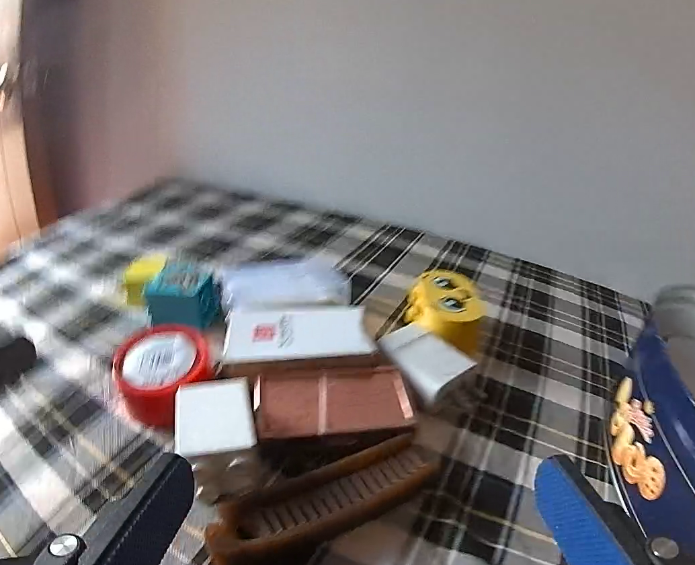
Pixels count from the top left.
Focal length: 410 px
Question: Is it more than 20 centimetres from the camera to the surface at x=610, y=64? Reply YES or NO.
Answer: YES.

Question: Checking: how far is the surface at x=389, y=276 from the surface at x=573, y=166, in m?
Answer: 0.21 metres.

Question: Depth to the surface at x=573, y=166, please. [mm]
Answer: 338 millimetres.

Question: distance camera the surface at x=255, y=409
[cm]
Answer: 18 centimetres.

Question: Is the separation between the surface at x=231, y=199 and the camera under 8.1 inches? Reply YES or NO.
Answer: NO.

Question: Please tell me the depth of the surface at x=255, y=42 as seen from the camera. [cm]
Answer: 43 centimetres.

